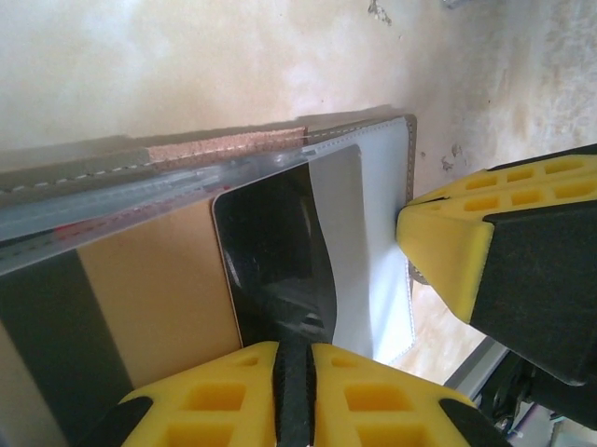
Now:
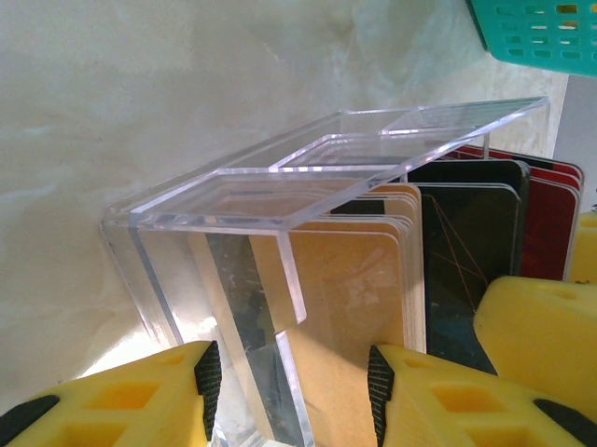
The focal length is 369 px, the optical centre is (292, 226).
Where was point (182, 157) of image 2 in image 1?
out of view
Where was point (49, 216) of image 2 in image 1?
out of view
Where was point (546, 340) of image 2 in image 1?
moved
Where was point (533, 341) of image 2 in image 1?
moved
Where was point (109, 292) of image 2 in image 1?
out of view
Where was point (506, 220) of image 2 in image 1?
moved
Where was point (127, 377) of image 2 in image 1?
on the gripper
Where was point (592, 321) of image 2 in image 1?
moved
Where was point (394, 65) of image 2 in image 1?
out of view
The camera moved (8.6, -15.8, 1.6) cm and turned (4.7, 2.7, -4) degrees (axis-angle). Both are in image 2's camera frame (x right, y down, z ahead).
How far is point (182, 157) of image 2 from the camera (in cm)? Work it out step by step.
Match in image 1: out of view, so can't triangulate
Estimated depth ≈ 10.0 cm
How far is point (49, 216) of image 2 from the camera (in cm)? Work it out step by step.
Match in image 1: out of view, so can't triangulate
Estimated depth ≈ 8.1 cm
